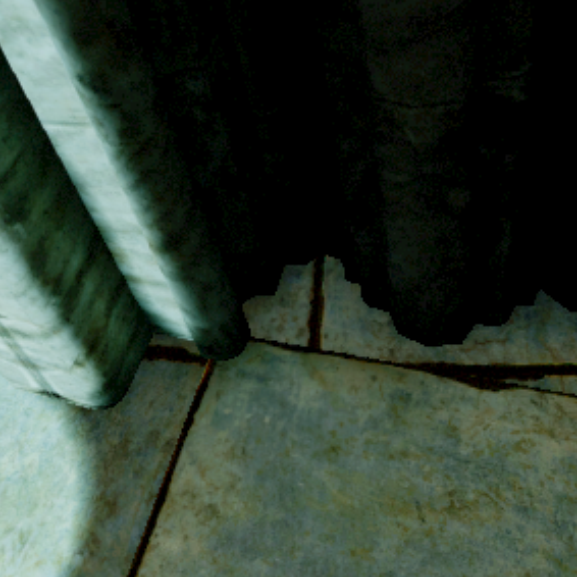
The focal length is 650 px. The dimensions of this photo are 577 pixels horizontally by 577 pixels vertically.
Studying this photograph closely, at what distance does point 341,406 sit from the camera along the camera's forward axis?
1.28 meters

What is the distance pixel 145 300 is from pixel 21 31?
647mm

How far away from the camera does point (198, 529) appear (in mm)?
1195

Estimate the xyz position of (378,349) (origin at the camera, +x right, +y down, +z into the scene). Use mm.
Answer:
(165, 103, 1349)

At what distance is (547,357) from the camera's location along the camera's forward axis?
1290 millimetres

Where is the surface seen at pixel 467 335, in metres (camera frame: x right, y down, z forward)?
(0.33, 0.07, 1.34)

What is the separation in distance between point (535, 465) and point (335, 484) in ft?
1.05

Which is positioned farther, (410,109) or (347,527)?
(347,527)

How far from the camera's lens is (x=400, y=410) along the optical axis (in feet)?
4.14

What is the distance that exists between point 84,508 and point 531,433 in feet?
2.58

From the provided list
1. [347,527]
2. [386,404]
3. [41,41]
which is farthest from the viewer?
[386,404]

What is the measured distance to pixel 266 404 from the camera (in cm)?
131

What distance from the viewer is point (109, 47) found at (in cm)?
77

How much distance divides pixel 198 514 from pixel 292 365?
0.31m

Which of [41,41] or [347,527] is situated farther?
[347,527]

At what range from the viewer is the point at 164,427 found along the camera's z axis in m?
1.32

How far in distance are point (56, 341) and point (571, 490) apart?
86cm

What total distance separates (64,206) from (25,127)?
0.55ft

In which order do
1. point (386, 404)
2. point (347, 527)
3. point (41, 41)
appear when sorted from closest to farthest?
1. point (41, 41)
2. point (347, 527)
3. point (386, 404)

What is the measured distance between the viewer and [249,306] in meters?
1.45

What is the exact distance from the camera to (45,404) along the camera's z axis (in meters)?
1.39

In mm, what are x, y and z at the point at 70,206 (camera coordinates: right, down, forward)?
(-376, -141, 1079)
